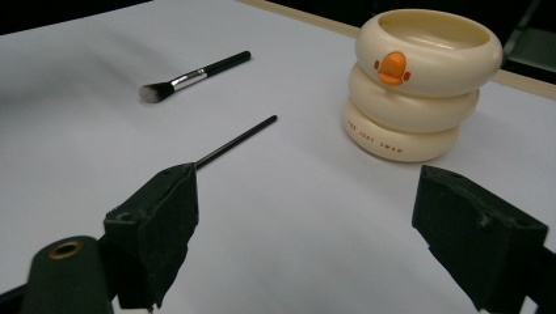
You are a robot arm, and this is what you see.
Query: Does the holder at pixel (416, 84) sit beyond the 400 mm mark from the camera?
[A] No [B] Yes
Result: A
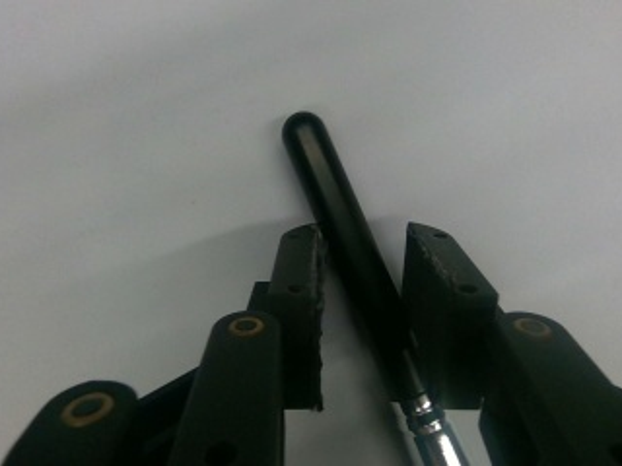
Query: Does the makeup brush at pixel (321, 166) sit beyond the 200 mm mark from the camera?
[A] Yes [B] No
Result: B
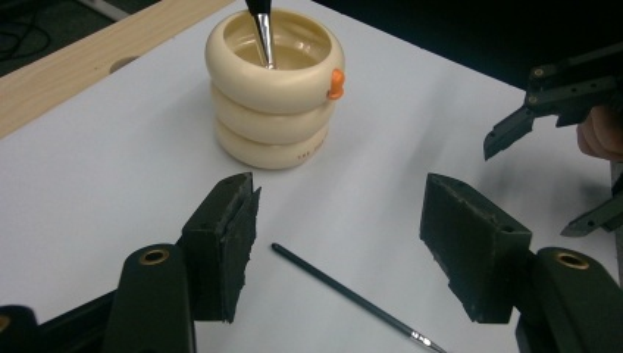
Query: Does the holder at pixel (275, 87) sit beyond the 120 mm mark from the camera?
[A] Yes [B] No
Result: A
